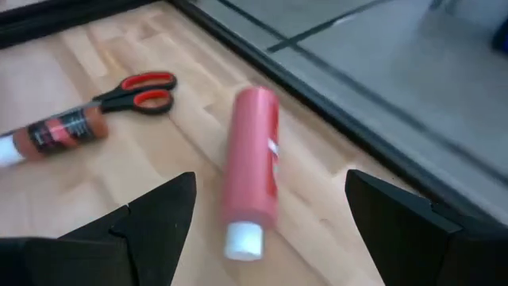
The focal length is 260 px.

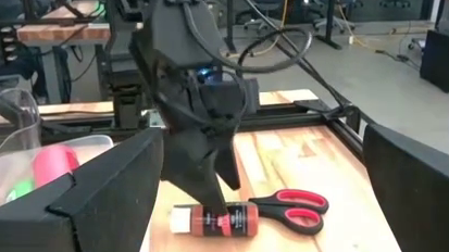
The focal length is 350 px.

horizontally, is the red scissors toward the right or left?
right
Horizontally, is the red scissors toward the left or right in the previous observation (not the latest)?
left
